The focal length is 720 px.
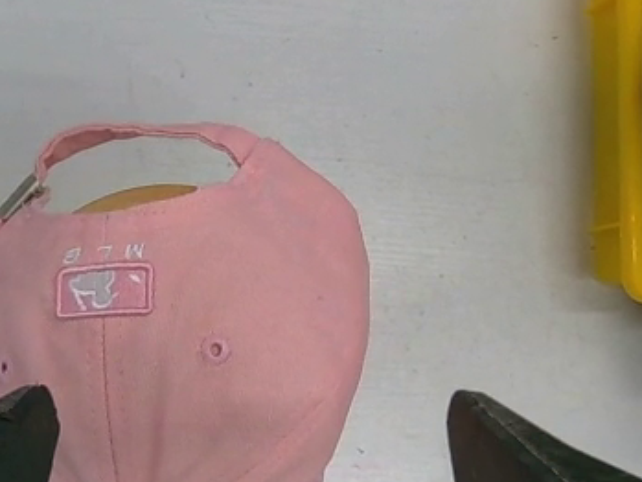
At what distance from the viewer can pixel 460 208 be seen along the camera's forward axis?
1.638 feet

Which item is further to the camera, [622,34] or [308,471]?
[622,34]

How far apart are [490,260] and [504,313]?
38mm

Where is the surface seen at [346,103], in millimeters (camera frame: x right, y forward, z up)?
(16, 489, 89)

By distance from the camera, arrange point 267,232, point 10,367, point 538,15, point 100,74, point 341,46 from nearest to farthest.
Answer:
point 10,367 < point 267,232 < point 100,74 < point 341,46 < point 538,15

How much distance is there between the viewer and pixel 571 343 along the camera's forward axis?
508 millimetres

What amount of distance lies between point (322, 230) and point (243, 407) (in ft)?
0.240

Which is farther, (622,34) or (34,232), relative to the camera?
(622,34)

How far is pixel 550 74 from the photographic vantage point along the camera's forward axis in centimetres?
52.4

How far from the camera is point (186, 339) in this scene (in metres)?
0.218

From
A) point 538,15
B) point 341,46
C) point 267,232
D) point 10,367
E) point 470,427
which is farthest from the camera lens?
point 538,15

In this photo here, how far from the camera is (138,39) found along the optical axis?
462 mm

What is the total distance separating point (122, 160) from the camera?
1.480 feet

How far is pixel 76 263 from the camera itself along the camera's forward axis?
0.224 metres

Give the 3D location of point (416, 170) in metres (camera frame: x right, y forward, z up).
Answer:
(0.063, 0.495, 0.046)

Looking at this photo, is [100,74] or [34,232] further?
[100,74]

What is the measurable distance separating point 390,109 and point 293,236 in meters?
0.263

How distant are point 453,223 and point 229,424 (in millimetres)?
309

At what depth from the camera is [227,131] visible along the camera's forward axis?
271 millimetres

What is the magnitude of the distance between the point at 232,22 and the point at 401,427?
11.22 inches

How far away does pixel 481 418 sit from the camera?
0.128m

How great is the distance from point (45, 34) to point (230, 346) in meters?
0.312

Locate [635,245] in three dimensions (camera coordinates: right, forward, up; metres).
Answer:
(0.192, 0.456, -0.004)
